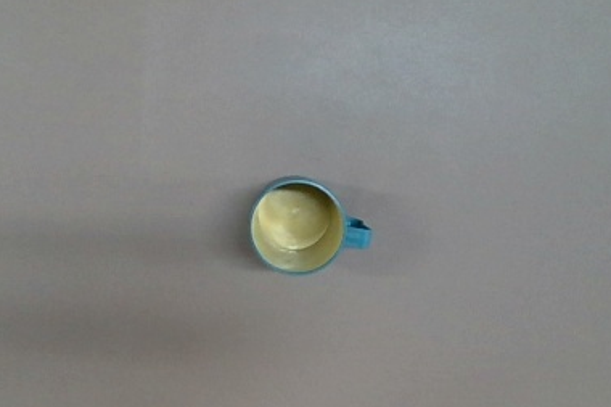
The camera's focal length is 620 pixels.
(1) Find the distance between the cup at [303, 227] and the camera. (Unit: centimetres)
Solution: ~62.0 centimetres.
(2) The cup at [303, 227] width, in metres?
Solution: ~0.096 metres.
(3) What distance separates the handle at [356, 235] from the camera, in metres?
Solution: ~0.598 metres.
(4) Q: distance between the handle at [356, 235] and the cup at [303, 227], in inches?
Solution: ~2.2 inches.
